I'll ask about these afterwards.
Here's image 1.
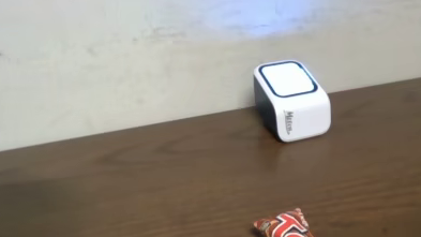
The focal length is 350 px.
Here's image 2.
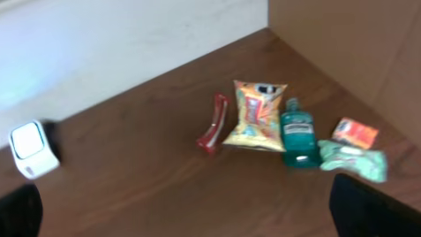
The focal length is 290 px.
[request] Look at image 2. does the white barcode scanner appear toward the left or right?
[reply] Left.
